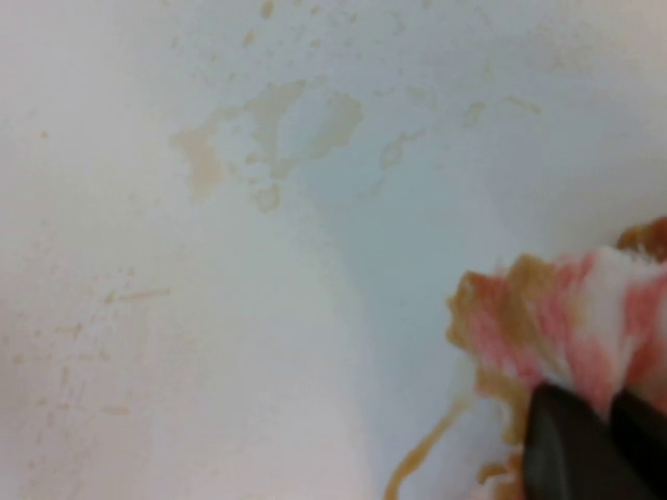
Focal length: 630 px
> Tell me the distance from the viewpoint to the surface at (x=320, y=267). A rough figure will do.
Roughly 0.18 meters.
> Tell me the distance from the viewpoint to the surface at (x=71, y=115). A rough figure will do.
Roughly 0.22 meters.
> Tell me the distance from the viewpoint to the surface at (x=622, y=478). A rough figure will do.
Roughly 0.08 meters.
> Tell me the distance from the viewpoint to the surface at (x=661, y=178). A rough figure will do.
Roughly 0.15 meters.
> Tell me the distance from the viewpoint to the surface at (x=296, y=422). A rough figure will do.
Roughly 0.17 meters.
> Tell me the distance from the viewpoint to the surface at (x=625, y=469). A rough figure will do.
Roughly 0.09 meters.
